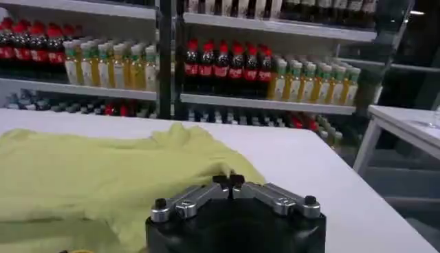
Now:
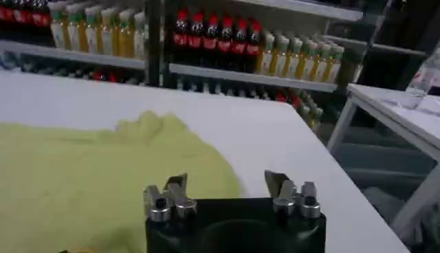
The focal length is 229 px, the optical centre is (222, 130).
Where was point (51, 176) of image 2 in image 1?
[45, 234]
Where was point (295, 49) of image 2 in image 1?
[309, 73]
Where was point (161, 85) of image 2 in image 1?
[172, 115]
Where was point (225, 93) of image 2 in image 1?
[238, 121]
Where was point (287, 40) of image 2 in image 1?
[300, 64]
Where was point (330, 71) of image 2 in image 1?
[347, 93]
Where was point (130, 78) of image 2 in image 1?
[142, 110]
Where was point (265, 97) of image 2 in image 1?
[279, 123]
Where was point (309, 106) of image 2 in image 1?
[327, 131]
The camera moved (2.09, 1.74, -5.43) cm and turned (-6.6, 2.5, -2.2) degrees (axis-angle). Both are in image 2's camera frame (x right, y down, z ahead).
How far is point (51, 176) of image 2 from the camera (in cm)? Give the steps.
In image 1: (45, 234)
Lens distortion: small
Without the rotation = (45, 234) rotated by (6.6, -2.5, 2.2) degrees = (33, 200)
Disparity in y = 200 − 176 = 24 px
Pixels from centre = 200 − 130 = 70 px
Depth = (focal length × move down − pixels from centre × move ahead) ÷ disparity = (229 × 1.74 − 70 × (-5.43)) ÷ 24 = (398.46 − (-380.1)) ÷ 24 = 778.56 ÷ 24 = 32.4 cm
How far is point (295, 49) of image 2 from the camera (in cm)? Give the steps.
In image 1: (309, 73)
Lens distortion: small
Without the rotation = (309, 73) rotated by (6.6, -2.5, 2.2) degrees = (303, 49)
Disparity in x = 303 − 295 = 8 px, too small to triangulate
Depth by eye ≈ 112.3 cm
